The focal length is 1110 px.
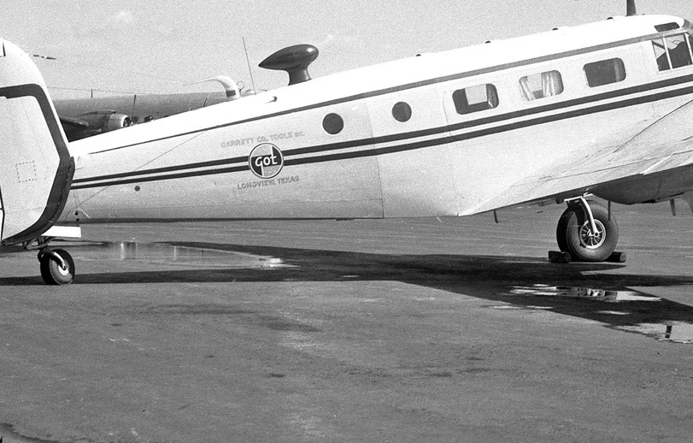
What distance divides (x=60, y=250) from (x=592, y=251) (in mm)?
9031

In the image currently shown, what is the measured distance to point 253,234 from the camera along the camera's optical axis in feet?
91.9

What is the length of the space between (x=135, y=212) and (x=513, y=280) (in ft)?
19.4

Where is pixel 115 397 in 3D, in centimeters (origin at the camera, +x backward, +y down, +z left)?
(-922, 141, 184)

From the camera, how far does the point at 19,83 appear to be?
49.5 ft

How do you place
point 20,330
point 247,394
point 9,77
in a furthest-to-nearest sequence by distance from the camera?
1. point 9,77
2. point 20,330
3. point 247,394

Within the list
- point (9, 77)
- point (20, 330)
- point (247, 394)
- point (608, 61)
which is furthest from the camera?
point (608, 61)

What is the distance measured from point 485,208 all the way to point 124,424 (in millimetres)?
10042

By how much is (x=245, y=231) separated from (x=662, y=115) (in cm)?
1388

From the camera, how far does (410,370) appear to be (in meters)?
10.2

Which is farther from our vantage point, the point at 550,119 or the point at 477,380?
the point at 550,119

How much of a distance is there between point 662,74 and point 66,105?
57674mm

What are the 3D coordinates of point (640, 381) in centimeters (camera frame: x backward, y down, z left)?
(-951, 139, -255)

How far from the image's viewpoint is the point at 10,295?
15755mm

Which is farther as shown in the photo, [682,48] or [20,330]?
[682,48]

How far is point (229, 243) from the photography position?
83.2 feet

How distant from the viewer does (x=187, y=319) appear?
13.4 metres

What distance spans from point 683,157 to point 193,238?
1455 centimetres

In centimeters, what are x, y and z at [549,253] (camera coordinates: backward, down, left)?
(-2183, 64, -401)

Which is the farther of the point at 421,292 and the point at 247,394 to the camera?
the point at 421,292

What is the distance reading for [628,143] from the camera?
17190mm

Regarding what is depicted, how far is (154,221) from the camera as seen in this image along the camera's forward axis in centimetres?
1668

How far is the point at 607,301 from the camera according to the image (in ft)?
48.5
